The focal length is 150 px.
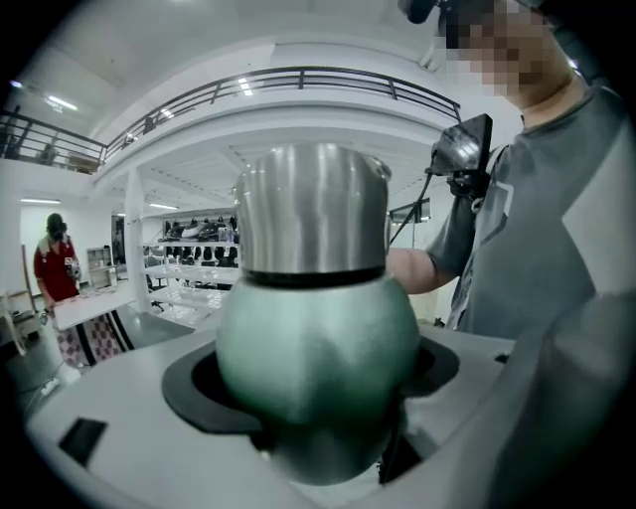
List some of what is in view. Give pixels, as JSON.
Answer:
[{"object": "lid", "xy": [312, 214]}]

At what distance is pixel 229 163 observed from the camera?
204.1cm

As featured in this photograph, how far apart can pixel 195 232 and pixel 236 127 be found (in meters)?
1.312

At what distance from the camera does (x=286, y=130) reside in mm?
1338

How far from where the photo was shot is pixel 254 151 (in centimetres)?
208.5

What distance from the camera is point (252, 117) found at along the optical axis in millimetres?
1241

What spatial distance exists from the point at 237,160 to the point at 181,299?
240.5 cm

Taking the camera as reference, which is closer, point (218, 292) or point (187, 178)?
point (218, 292)

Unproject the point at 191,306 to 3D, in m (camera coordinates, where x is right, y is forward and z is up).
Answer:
(-1.694, 1.611, -0.749)

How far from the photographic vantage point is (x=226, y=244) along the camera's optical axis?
1505 millimetres

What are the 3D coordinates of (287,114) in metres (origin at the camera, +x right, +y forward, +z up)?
(-0.307, 1.247, 1.450)

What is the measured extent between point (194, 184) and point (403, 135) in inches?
181.27

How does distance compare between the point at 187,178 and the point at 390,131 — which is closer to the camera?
the point at 390,131

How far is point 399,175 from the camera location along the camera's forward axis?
2.802 m

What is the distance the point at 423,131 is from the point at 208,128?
2.530 metres

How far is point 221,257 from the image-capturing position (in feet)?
7.044

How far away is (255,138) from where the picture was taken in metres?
1.433

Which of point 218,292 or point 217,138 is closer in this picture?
point 217,138
